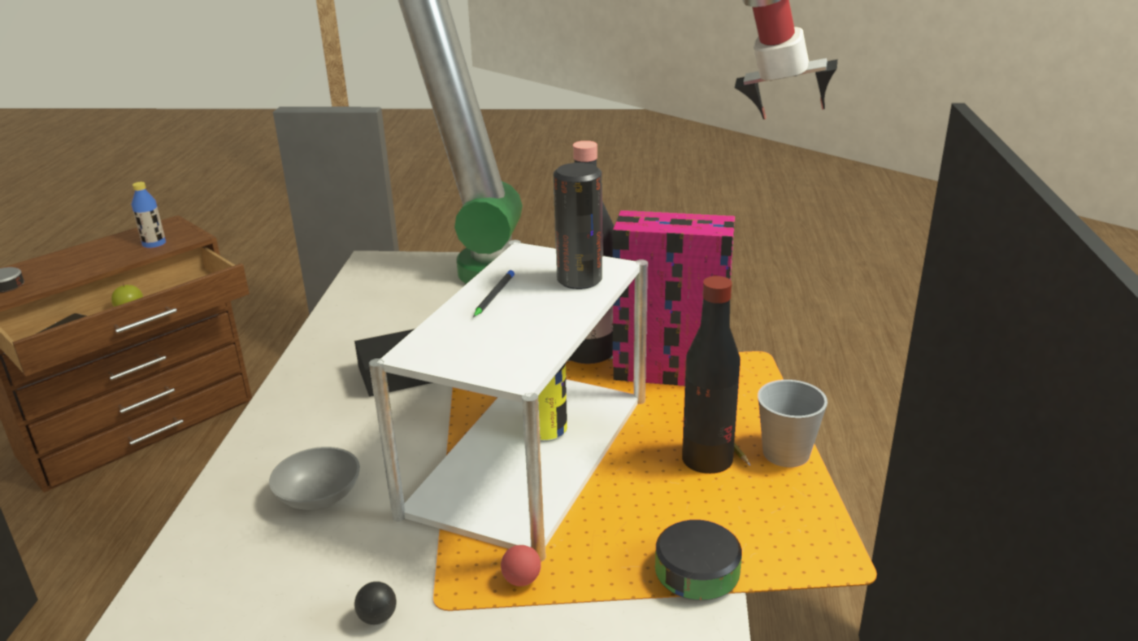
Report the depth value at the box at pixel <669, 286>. 117.1 centimeters
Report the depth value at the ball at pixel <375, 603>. 87.0 centimeters
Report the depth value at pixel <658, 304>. 118.6 centimeters
